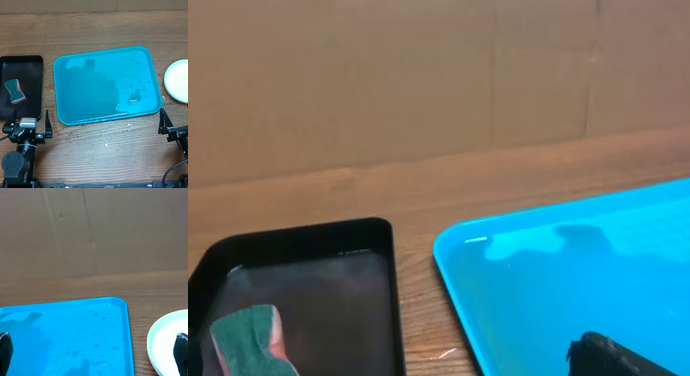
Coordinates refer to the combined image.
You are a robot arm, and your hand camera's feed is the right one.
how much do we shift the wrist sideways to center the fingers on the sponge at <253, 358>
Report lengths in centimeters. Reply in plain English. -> Seen from the wrist camera, the sponge at <253, 358> is offset from the fingertips by 9.5 centimeters left.
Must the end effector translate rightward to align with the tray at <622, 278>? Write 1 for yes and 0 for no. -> 1
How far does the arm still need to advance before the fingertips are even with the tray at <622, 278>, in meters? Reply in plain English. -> Ignoring sideways offset, the tray at <622, 278> is ahead of the fingertips along the tool axis by 0.199 meters.
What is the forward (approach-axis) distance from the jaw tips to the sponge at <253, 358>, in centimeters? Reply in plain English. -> Along where the gripper points, the separation between its tips and the sponge at <253, 358> is 12.7 centimeters.
